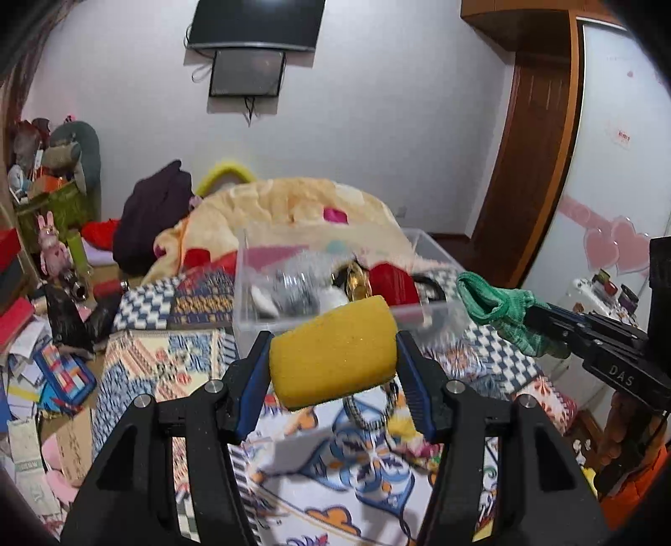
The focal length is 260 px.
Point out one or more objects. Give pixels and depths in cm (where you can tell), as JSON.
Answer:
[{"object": "patterned cover", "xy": [344, 462], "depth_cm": 16.1}, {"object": "yellow sponge", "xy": [334, 357], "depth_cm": 10.2}, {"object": "cream blanket", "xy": [302, 206], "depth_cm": 79.3}, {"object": "wardrobe", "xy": [608, 168]}, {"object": "clear plastic box", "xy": [248, 303]}]

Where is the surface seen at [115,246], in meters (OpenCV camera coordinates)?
(-0.687, -0.076, 0.580)

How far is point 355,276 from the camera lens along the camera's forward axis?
28.0 centimetres

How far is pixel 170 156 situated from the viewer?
118.0cm

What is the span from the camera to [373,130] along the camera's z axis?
1.51m

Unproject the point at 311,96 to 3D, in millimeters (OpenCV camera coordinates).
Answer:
(-146, -1031, 1272)

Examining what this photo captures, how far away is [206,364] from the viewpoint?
217 millimetres

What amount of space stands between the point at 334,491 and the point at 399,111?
1.88 meters

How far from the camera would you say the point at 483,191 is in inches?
80.96

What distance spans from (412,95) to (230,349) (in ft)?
6.12

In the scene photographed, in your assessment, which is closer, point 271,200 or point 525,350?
point 525,350

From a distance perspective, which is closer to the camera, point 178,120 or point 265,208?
point 265,208

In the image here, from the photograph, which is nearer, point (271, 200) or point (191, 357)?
point (191, 357)

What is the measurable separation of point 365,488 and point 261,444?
0.09 meters

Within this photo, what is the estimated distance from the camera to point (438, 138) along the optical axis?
1.68 metres

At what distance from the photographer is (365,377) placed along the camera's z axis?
3.92 inches

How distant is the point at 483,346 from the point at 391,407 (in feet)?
0.53

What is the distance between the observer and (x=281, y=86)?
3.876 feet
